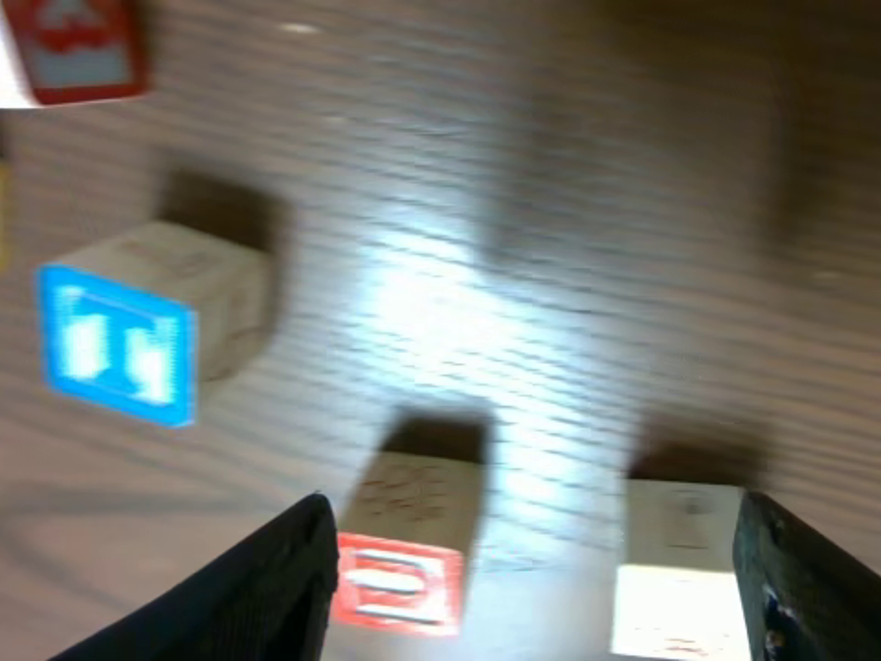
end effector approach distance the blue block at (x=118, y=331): 30 mm
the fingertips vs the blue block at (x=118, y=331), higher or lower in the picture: lower
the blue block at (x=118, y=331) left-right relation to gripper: left
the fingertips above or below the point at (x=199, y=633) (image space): above
